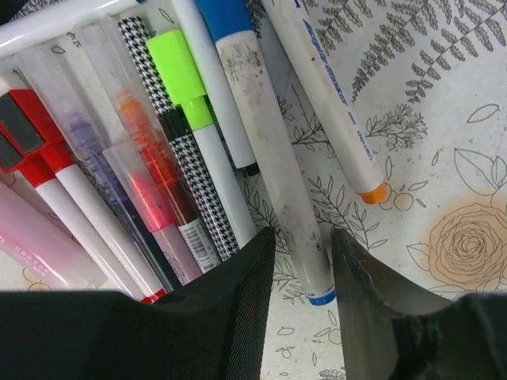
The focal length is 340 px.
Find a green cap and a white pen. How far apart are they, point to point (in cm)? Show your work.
Green cap: pixel (167, 47), depth ~ 12.2 cm
White pen: pixel (258, 94), depth ~ 12.2 cm
Gap across the image ~ 3.7 cm
Depth gap = 12.2 - 12.2 = 0.0 cm
Distance = sqrt(gap across the image**2 + depth gap**2) = sqrt(3.7**2 + 0.0**2) = 3.7 cm
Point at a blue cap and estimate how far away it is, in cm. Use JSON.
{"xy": [226, 17], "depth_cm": 11.5}
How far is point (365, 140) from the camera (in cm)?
13.3
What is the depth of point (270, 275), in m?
0.130
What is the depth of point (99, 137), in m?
0.141
